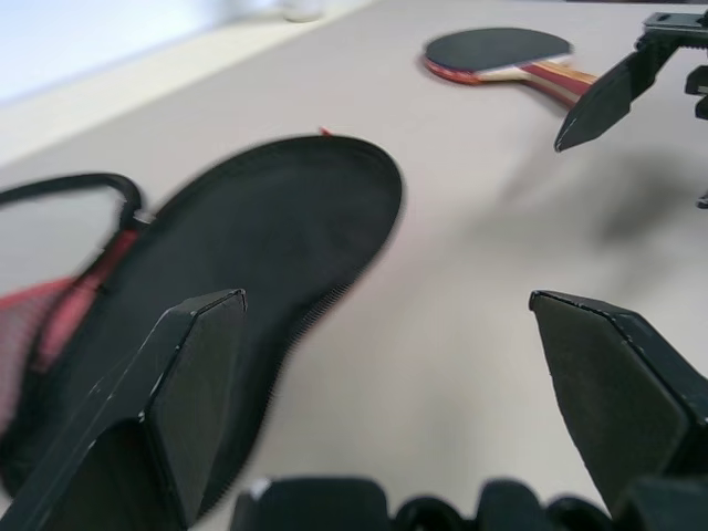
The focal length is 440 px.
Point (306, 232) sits 25.7 centimetres from the camera.
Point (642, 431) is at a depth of 6.6 centimetres.
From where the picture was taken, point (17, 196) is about 32.0 centimetres away.
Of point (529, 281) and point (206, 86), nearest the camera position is point (529, 281).
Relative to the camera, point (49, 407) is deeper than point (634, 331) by 11.8 centimetres.
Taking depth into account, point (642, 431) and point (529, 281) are 16.3 centimetres apart.
